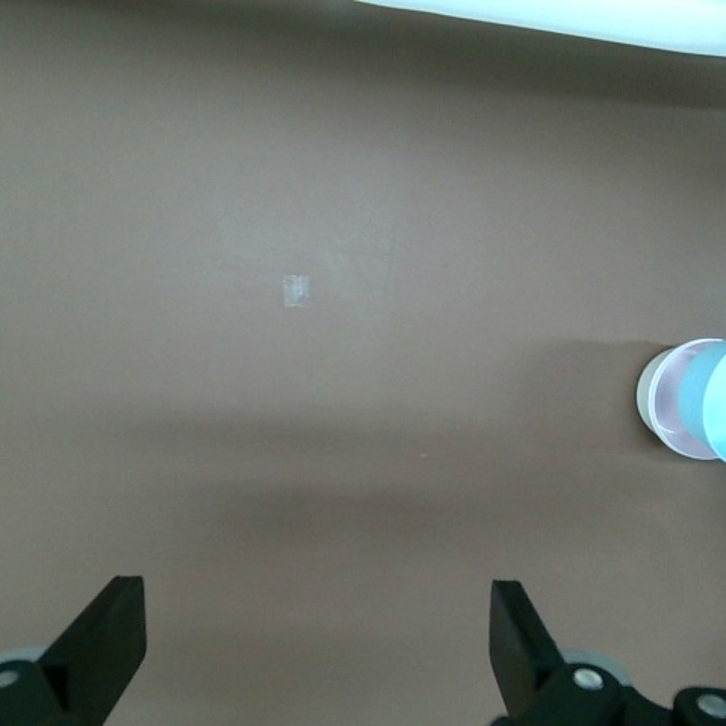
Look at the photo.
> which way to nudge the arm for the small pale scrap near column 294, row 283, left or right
For the small pale scrap near column 294, row 283, it's left.
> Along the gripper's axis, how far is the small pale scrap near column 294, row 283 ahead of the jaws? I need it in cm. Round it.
Close to 43 cm.
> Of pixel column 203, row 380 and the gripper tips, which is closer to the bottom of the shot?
The gripper tips are closer to the bottom edge than pixel column 203, row 380.
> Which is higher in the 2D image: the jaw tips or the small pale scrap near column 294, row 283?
In the 2D image, the small pale scrap near column 294, row 283 appears higher than the jaw tips.
